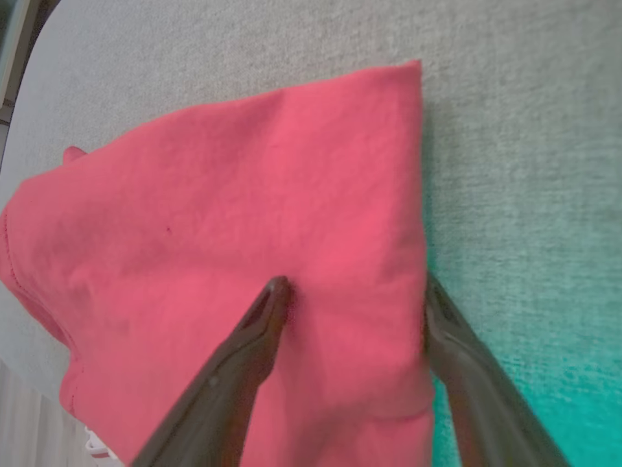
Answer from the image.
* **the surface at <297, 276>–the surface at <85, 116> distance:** 0.237 metres
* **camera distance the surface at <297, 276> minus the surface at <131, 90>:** -0.101 metres
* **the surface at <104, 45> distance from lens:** 0.246 metres
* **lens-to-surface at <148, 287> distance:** 0.150 metres
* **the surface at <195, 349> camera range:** 0.130 metres
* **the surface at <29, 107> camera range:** 0.380 metres
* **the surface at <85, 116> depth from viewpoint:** 0.252 metres
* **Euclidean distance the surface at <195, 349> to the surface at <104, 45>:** 0.234 metres
